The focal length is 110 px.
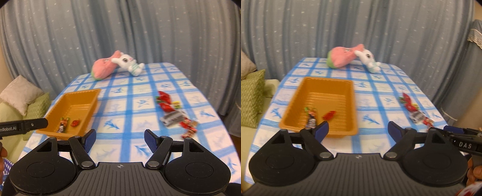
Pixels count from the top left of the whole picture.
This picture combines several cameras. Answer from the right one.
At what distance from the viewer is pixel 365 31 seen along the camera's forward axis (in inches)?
29.10

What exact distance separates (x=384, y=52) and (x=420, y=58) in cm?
43.9

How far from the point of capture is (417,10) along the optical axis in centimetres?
67.3

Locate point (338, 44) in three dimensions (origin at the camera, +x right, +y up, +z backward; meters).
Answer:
(-0.166, 0.425, -0.867)

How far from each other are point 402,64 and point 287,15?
1.13m

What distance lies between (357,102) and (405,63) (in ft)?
2.55

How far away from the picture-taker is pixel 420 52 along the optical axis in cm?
95.5

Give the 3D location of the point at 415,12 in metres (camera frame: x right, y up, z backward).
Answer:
(0.500, 0.726, -0.686)

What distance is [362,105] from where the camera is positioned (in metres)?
0.46

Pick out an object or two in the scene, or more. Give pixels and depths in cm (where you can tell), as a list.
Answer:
- blue starred curtain [361, 30]: 72.7 cm
- white plush rabbit [369, 60]: 64.4 cm
- green cushion [251, 98]
- small red snack [329, 115]: 36.1 cm
- orange tray [325, 84]: 45.5 cm
- dark-wrapped snack [312, 120]: 32.2 cm

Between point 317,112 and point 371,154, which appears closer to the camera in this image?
point 371,154

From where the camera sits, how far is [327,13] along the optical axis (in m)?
0.65

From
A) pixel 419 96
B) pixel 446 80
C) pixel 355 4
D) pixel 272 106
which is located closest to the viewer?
pixel 272 106

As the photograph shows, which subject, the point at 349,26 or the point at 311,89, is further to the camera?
the point at 349,26

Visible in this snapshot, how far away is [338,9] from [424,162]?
0.92m

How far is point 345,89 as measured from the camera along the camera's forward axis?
475 millimetres

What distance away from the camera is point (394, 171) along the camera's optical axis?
0.05 m

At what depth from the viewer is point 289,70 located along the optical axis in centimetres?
87.4
